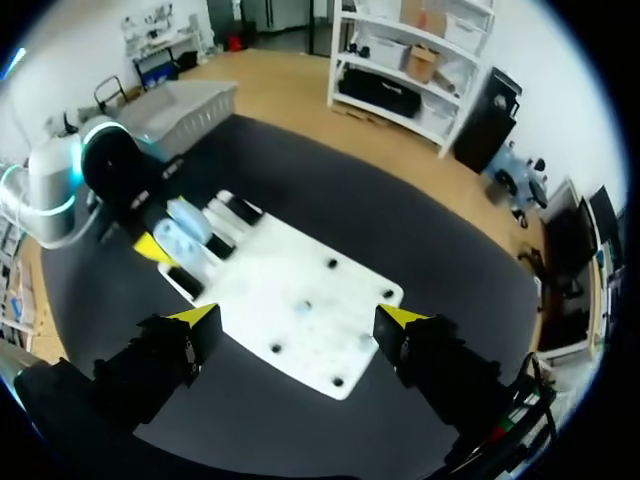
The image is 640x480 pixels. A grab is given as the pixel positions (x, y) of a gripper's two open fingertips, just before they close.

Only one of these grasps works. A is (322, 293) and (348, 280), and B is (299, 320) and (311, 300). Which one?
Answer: B

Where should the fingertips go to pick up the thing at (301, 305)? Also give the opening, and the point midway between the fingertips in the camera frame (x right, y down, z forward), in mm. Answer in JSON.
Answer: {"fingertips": [[295, 288], [308, 330]], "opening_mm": 51, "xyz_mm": [-5, 86, 229]}

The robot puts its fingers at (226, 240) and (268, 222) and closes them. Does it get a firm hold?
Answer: No

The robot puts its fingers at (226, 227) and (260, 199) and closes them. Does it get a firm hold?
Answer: Yes

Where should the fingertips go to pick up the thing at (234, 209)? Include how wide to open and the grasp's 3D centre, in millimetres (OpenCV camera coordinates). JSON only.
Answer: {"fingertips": [[236, 226], [255, 203]], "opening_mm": 43, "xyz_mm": [-82, -26, 280]}

